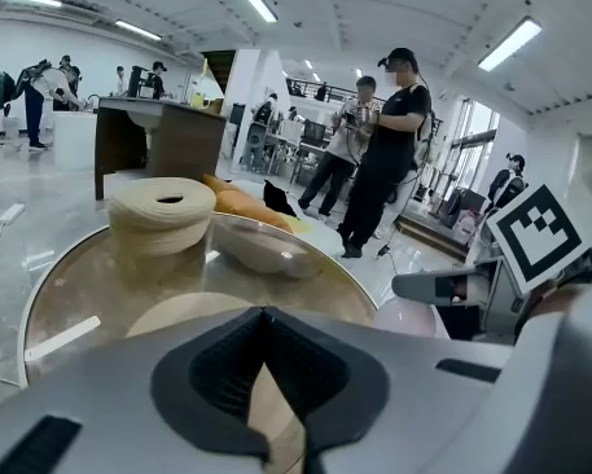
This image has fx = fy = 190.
- Is the spot at 402,218 further away from the camera than the spot at 189,280?
- Yes.
- depth of the spot at 327,134
Answer in a sentence.
- The distance from the camera to the spot at 327,134 is 3.56 metres.
- How far do you reckon the spot at 104,77 is from the spot at 327,134? Answer in a sentence.
- Going straight from the spot at 104,77 to the spot at 327,134 covers 5.29 metres.
- I'd like the distance from the camera to the spot at 259,108. Answer in a sentence.
- From where the picture was taken, the spot at 259,108 is about 2.78 metres away.
